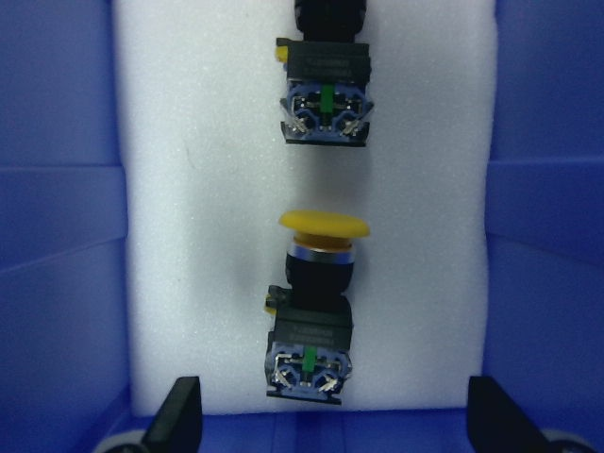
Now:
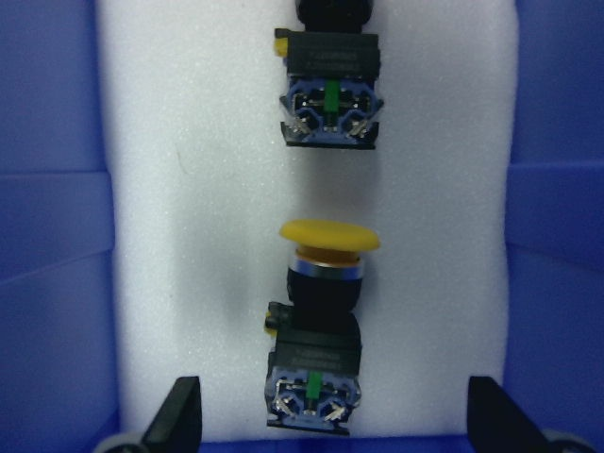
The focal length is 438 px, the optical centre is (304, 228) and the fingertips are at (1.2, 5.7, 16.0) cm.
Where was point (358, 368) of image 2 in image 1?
[349, 344]
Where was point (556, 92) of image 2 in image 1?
[531, 96]
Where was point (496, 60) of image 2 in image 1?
[477, 66]
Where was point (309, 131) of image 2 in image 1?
[306, 130]
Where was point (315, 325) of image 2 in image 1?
[310, 305]
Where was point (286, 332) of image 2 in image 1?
[284, 311]
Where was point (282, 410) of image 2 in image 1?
[280, 381]
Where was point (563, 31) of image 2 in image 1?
[537, 40]
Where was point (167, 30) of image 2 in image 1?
[178, 37]
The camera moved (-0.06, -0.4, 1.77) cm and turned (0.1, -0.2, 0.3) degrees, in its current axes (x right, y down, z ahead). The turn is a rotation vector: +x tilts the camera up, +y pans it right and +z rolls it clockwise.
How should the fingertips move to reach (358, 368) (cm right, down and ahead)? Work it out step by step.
Match in image 1: (349, 344)
Lens distortion: small
Corrected for the turn = (349, 344) rotated by (-0.1, 0.2, -0.3) degrees = (351, 345)
Parallax in y = 345 - 368 = -23 px
Pixels from centre = 345 - 228 = 117 px
Depth = (focal length × move down - pixels from centre × move ahead) / parallax = (438 × (-0.4) - 117 × 1.77) / (-23) = (-175.2 - 207.09) / (-23) = -382.29 / (-23) = 16.6 cm
Right of the camera = (x - centre x) × depth / focal length = (358 - 304) × 16.6 / 438 = 2.0 cm
Down from the camera = (y - centre y) × depth / focal length = (368 - 228) × 16.6 / 438 = 5.3 cm
From the fingertips = (right, down, depth) - fingertips = (2.0, 5.3, 16.6) - (1.2, 5.7, 16.0) = (0.8, -0.4, 0.6) cm
Would closing now pinch that exact spot? maybe
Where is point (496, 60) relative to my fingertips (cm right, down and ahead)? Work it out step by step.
Match in image 1: (477, 66)
Lens distortion: small
Corrected for the turn = (477, 66) rotated by (-0.1, 0.2, -0.3) degrees = (478, 66)
Parallax in x = 478 - 496 = -18 px
Pixels from centre = 478 - 304 = 174 px
Depth = (focal length × move right - pixels from centre × move ahead) / parallax = (438 × (-0.06) - 174 × 1.77) / (-18) = (-26.28 - 307.98) / (-18) = -334.26 / (-18) = 18.6 cm
Right of the camera = (x - centre x) × depth / focal length = (496 - 304) × 18.6 / 438 = 8.2 cm
Down from the camera = (y - centre y) × depth / focal length = (60 - 228) × 18.6 / 438 = -7.1 cm
From the fingertips = (right, down, depth) - fingertips = (8.2, -7.1, 18.6) - (1.2, 5.7, 16.0) = (7.0, -12.8, 2.6) cm
Would closing now pinch that exact spot? no
